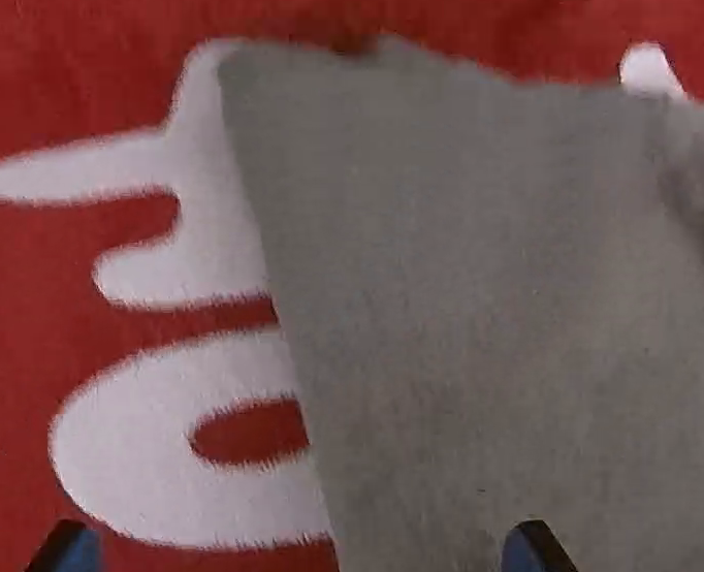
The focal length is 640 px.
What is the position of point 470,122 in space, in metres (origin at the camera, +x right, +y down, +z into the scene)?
(0.041, -0.057, 0.215)

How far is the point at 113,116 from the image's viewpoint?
218 mm

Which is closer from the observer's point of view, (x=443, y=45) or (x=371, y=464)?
(x=371, y=464)

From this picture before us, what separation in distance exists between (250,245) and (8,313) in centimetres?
8.5

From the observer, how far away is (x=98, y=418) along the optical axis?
18.0cm

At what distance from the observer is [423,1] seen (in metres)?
0.211

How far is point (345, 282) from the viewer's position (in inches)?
7.48

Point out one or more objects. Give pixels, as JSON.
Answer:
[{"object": "grey garment", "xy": [585, 378]}]

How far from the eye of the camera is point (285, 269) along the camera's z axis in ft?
0.624

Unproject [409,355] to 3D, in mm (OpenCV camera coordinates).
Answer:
(17, 20, 183)

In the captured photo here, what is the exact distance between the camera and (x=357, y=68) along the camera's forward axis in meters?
0.222

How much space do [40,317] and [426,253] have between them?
126mm

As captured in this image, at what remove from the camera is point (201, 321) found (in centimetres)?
19.8

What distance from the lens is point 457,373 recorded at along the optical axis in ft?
0.594

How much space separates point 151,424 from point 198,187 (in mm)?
85

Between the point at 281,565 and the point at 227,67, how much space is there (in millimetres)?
166
